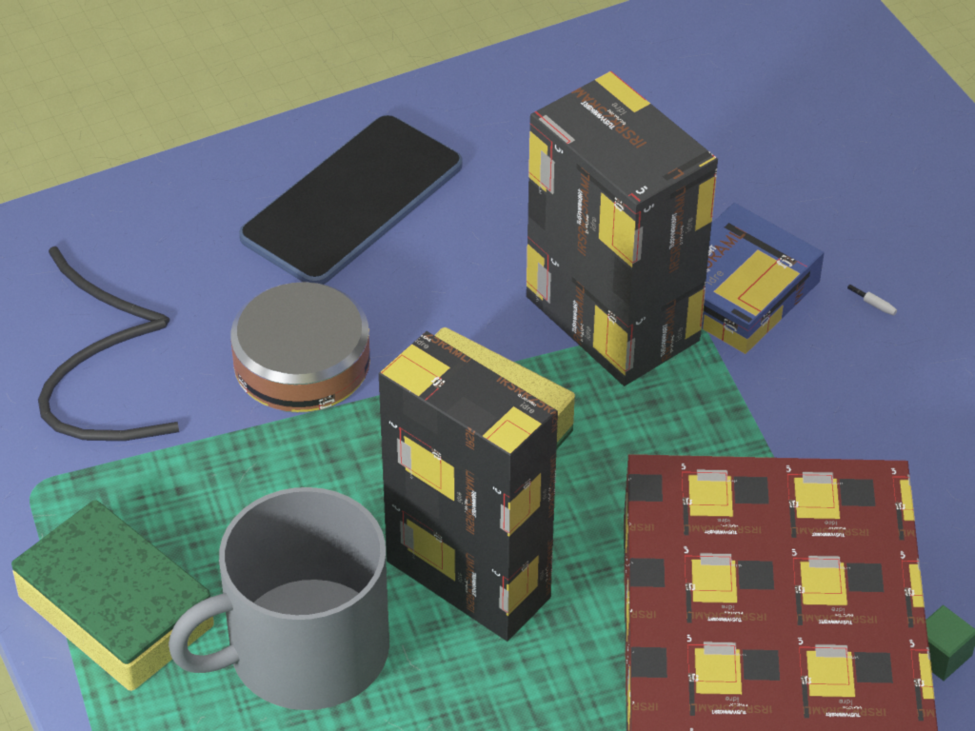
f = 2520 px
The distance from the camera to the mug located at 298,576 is 4.8 ft.
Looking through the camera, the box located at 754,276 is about 5.2 ft away.
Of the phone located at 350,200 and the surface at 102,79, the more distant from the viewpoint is the surface at 102,79.
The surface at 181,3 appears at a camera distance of 9.9 ft.
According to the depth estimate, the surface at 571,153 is 4.8 ft from the camera.
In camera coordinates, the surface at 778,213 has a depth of 5.5 ft.
